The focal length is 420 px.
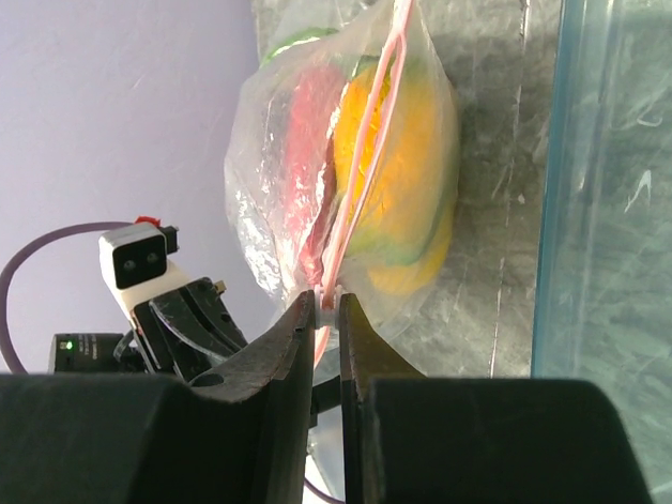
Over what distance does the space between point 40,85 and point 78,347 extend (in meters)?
0.41

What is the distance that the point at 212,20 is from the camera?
615 mm

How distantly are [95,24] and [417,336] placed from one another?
582 mm

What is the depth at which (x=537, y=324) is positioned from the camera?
250mm

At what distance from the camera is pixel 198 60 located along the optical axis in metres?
0.63

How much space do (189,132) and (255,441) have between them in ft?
2.21

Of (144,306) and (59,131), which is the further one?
(59,131)

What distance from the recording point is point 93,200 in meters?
0.64

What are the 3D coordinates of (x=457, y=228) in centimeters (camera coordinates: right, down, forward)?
(8.6, -1.7, 29.6)

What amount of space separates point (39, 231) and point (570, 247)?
2.271ft

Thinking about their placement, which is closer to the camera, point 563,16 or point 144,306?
point 563,16

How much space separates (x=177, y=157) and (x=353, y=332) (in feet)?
2.10

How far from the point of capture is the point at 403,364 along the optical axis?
84 mm

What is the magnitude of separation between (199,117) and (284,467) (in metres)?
0.66

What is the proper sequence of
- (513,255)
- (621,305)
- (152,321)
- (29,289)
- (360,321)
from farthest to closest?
(29,289) → (152,321) → (513,255) → (621,305) → (360,321)

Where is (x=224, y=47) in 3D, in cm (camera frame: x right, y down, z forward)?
(-17.0, -31.1, 63.4)

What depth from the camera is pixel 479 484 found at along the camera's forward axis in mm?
29

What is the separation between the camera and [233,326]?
0.32 metres

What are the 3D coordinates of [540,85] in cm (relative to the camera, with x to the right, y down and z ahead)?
(10.2, -8.3, 20.5)

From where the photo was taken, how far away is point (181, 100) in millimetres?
636

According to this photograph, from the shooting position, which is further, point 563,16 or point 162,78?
point 162,78

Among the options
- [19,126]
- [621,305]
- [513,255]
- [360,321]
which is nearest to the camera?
[360,321]

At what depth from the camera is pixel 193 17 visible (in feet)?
1.98
